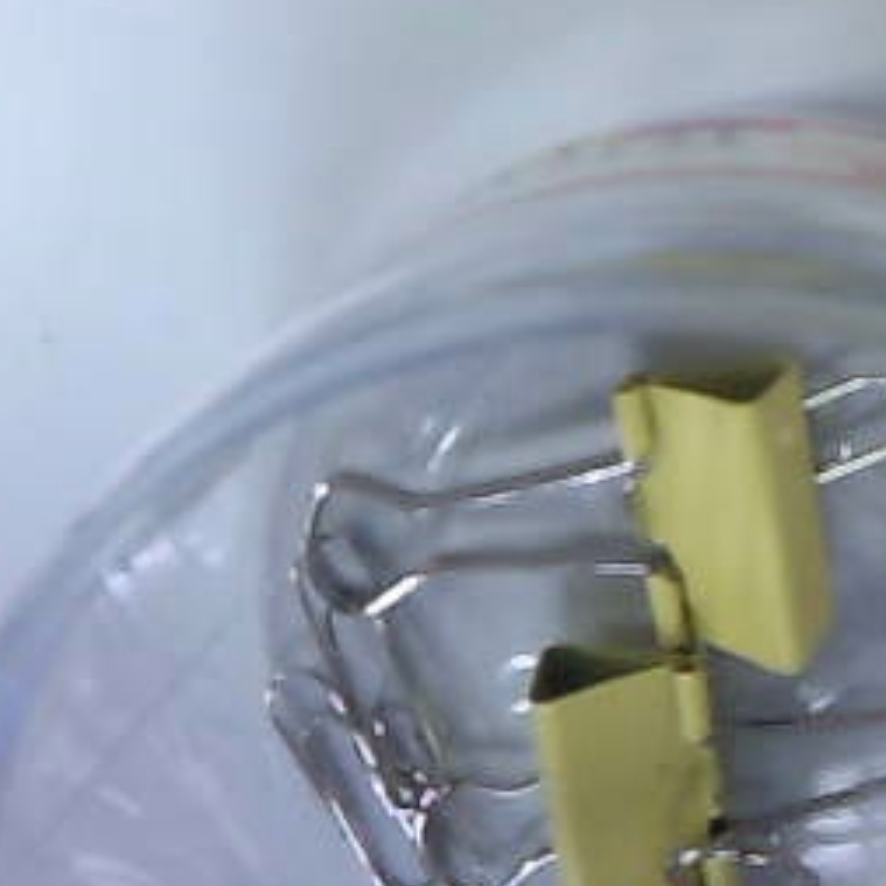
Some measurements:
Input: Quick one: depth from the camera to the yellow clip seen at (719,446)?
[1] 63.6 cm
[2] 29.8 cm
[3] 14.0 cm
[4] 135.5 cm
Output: 3
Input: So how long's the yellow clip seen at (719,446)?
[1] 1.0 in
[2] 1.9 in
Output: 1
